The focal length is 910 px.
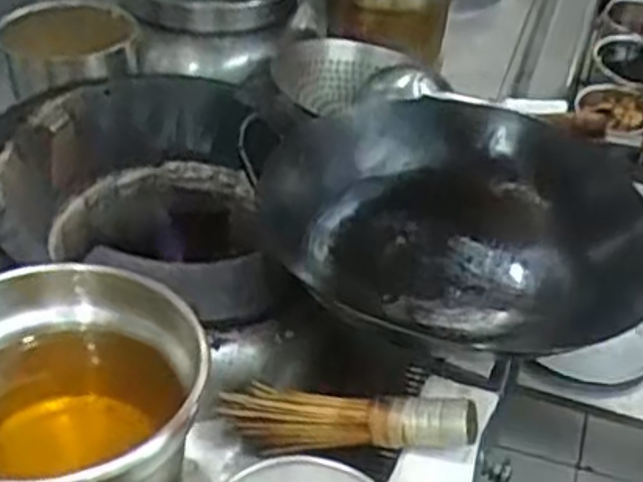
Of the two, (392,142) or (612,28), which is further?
(612,28)

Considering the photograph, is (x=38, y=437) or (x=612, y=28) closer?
(x=38, y=437)

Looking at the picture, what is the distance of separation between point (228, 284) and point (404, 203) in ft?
0.84

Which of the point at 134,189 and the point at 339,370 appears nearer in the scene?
the point at 339,370

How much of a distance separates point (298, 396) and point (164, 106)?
0.50m

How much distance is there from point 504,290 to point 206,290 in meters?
0.34

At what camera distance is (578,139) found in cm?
118.9

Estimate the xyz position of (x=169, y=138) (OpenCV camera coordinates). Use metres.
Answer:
(-0.206, -0.139, 1.264)

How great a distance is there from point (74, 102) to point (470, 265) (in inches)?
20.90

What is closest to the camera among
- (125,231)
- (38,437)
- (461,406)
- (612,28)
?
(38,437)

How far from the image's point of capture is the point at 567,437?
189.8 cm

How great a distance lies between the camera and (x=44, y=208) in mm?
1103

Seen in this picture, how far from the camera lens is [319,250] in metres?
1.00

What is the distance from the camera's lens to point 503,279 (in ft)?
3.41

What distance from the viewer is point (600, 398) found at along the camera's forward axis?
1724 mm

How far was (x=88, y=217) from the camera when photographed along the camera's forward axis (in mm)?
1251

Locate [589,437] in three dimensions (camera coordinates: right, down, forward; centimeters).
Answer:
(57.8, 42.4, 191.0)

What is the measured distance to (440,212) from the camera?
3.593ft

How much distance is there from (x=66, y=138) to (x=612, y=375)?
1112 millimetres

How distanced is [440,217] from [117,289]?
44.8 centimetres

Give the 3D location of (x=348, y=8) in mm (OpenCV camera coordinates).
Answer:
(46, -380, 1515)

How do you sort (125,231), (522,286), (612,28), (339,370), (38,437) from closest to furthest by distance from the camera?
(38,437) < (522,286) < (339,370) < (125,231) < (612,28)

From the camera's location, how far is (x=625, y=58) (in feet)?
4.80
